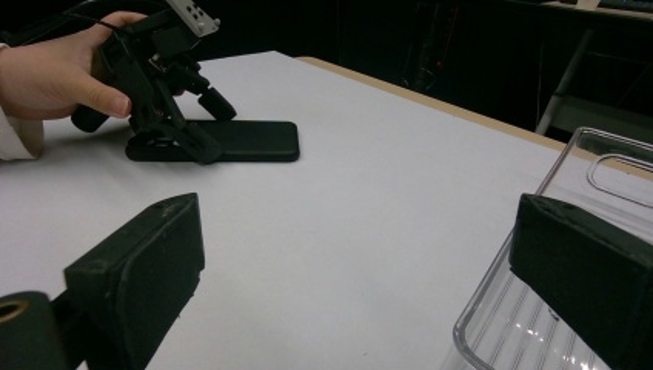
(1) Distance from point (342, 352) to point (331, 341), in mm?
Solution: 8
(2) Camera distance of the tray near (522, 316), in mm?
Solution: 201
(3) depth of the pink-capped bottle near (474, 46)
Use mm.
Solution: No pink-capped bottle in view.
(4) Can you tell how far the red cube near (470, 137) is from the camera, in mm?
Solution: Not in the image.
(5) What's the z-distance of point (225, 290) from the camera, in mm?
Solution: 205
